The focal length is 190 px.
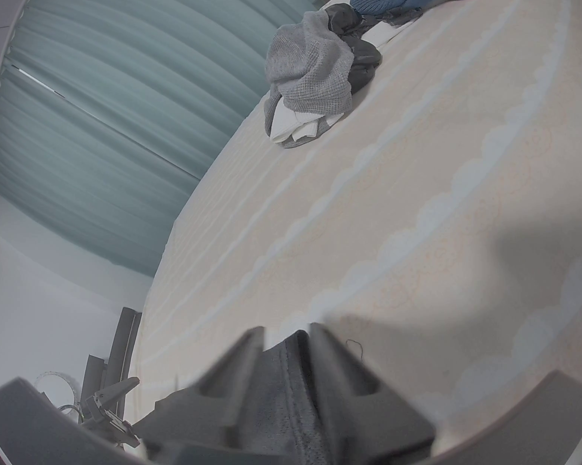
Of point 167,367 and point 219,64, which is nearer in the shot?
point 167,367

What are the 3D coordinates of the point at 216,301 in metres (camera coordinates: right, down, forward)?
(-0.097, 0.090, 0.235)

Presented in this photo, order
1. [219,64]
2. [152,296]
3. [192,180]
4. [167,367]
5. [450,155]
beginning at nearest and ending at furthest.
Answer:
1. [450,155]
2. [167,367]
3. [152,296]
4. [219,64]
5. [192,180]

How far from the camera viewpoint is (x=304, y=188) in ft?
0.642

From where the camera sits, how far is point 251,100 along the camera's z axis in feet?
3.696

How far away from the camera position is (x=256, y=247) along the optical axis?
21.6 cm

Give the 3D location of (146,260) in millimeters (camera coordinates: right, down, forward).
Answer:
(-1651, 335, 1888)

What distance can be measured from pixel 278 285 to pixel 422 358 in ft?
0.382

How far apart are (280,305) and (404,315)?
9.2 centimetres

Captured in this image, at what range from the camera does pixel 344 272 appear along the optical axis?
0.392ft

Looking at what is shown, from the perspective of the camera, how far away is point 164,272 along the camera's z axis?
68.3 cm

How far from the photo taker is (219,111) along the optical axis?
1.129 m

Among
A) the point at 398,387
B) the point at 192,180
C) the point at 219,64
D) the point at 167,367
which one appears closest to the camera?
the point at 398,387

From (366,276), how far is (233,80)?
55.87 inches

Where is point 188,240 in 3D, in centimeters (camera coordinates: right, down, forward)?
(-32.0, 2.8, 55.7)

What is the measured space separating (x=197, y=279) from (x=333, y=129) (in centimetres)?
32.3

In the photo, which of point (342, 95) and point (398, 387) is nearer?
point (398, 387)

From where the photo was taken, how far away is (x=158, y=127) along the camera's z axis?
3.574ft

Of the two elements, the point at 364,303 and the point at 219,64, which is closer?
the point at 364,303

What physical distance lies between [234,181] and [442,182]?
411mm

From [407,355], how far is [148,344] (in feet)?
2.220

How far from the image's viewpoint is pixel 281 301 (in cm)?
14.9

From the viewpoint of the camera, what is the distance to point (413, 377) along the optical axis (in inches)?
2.59
